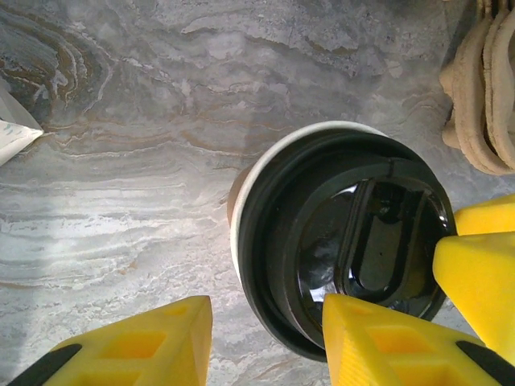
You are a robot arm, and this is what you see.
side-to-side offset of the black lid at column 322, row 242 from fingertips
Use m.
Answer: Right: 0.018 m
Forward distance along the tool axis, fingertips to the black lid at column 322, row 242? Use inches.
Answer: 0.7 in
